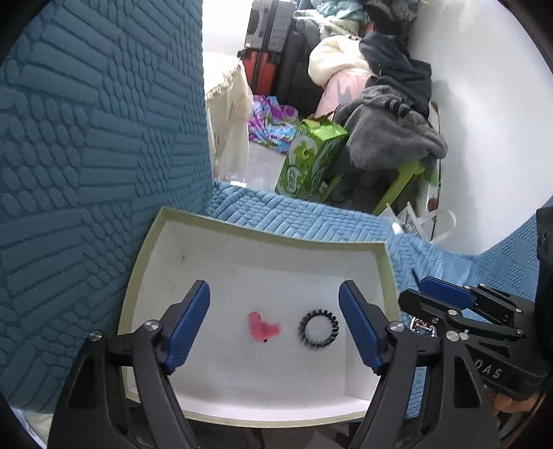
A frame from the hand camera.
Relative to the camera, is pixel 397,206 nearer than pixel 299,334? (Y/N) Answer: N
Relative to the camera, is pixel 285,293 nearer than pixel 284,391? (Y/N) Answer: N
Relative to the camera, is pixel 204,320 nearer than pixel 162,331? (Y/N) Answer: N
